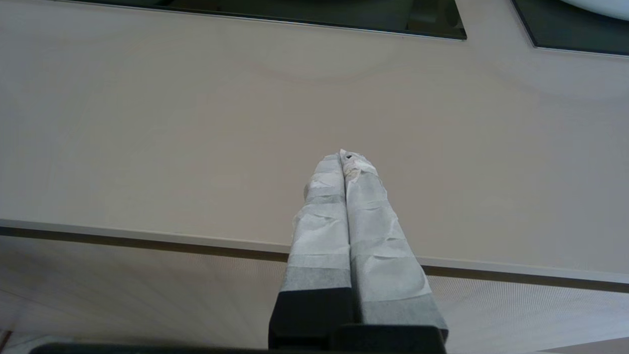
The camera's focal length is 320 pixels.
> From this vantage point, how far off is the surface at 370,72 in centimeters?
About 32.7 cm.
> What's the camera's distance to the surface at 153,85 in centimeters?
About 30.0 cm.
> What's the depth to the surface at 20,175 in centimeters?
About 23.8 cm.
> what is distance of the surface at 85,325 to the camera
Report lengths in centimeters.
About 32.3 cm.
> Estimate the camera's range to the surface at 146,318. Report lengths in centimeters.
About 30.1 cm.
